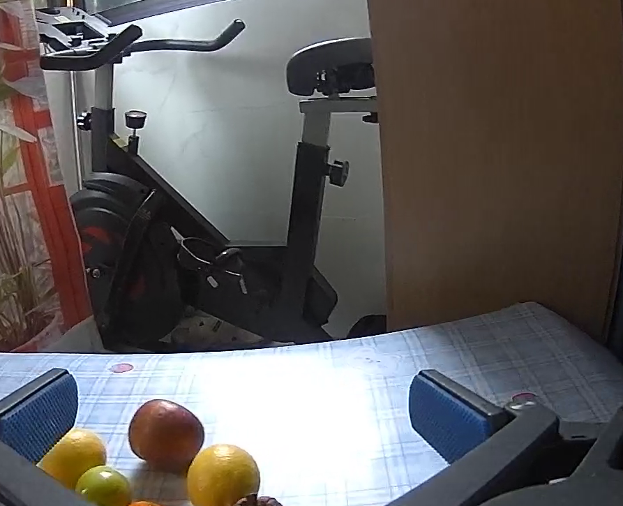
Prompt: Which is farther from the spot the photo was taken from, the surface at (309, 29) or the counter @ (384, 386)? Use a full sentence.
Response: Looking at the surface at (309, 29) and the counter @ (384, 386), the one further back is the surface at (309, 29).

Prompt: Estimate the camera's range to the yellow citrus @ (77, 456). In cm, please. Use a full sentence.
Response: From the lens, the yellow citrus @ (77, 456) is about 39.4 centimeters away.

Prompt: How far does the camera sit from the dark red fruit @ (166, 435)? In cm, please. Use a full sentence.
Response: Along the camera's viewing axis, the dark red fruit @ (166, 435) is 42.7 centimeters out.

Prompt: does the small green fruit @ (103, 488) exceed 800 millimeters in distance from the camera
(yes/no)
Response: no

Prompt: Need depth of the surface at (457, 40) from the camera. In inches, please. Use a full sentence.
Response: Measured from the camera, the surface at (457, 40) is 24.2 inches away.

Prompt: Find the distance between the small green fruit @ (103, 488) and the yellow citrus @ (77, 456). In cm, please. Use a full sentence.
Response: The yellow citrus @ (77, 456) lies at a distance from the small green fruit @ (103, 488) of about 4.7 centimeters.

